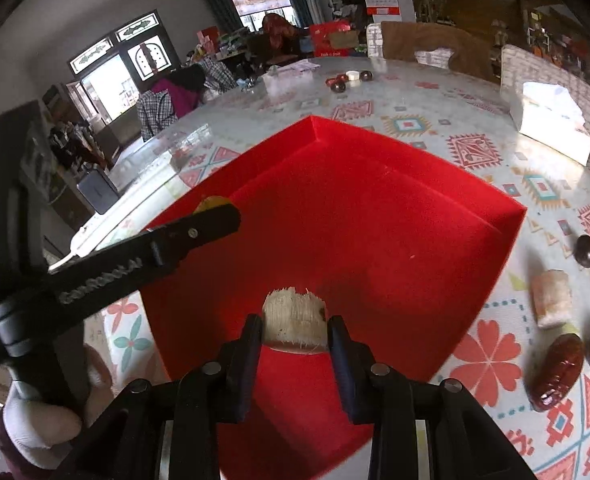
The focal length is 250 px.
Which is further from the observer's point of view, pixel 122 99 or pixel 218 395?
pixel 122 99

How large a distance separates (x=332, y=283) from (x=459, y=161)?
18.9cm

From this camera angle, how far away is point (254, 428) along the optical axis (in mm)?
107

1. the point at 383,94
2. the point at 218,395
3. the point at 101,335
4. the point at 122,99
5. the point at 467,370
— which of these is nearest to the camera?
the point at 218,395

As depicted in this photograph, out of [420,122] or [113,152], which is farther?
[113,152]

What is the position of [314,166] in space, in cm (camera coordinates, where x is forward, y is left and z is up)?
(24.0, -1.9, 7.3)

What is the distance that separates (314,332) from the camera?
103 millimetres

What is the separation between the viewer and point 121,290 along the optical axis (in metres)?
0.064

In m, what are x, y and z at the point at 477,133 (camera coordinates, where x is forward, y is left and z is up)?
(0.232, -0.232, 0.141)

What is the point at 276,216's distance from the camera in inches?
8.15

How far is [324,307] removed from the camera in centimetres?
11.7

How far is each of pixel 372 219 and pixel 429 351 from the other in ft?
0.339

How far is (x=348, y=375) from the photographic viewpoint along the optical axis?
0.234ft

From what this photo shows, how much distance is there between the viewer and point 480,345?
10.5cm

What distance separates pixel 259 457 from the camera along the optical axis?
9.5 centimetres

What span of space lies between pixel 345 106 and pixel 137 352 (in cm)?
40.7

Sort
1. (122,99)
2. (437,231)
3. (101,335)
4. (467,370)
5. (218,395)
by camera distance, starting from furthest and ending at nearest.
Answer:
(122,99)
(101,335)
(437,231)
(467,370)
(218,395)

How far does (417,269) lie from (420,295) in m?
0.018

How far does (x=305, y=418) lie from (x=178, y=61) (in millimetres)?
5315

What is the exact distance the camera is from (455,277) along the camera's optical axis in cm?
13.3

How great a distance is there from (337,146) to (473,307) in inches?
7.86

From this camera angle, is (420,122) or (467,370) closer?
(467,370)

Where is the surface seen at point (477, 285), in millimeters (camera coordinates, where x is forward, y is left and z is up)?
(125, -117, -26)
